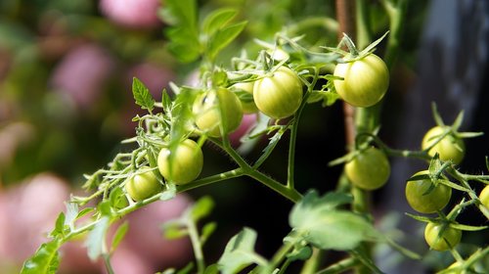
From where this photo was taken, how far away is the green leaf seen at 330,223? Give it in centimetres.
40.9
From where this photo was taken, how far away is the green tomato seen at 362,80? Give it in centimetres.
46.2
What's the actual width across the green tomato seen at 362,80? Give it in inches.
0.9
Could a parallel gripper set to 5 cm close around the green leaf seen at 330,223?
yes
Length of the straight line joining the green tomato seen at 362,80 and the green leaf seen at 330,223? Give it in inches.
3.1
